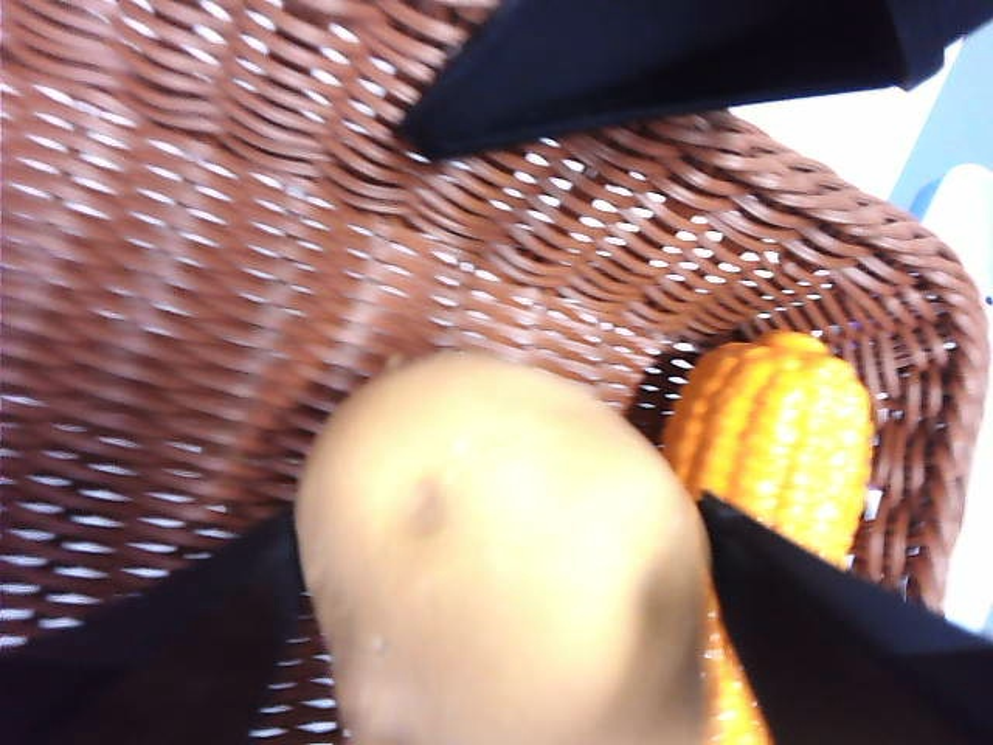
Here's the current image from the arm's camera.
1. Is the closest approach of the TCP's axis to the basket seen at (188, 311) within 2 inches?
No
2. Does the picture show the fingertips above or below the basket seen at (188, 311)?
Below
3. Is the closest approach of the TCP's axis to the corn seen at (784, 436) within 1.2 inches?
No
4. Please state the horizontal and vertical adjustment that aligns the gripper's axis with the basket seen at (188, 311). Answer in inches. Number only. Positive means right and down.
-2.9, -1.1
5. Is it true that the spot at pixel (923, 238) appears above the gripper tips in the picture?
Yes
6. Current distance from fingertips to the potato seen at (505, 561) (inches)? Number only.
1.6
